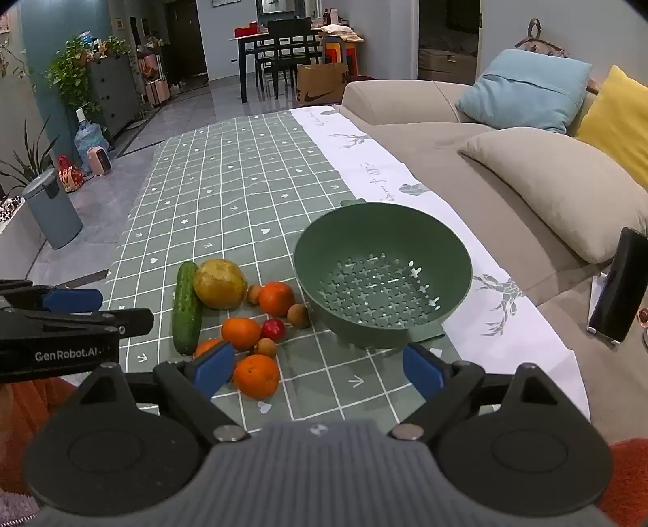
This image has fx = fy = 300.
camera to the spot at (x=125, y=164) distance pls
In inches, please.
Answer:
76 in from the camera.
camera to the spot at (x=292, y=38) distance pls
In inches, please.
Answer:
104 in from the camera.
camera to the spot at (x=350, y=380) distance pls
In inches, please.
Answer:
12 in from the camera.
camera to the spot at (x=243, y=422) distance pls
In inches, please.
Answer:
11 in from the camera.
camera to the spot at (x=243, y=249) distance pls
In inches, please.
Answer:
18 in from the camera.
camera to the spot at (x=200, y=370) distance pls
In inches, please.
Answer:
4 in from the camera.
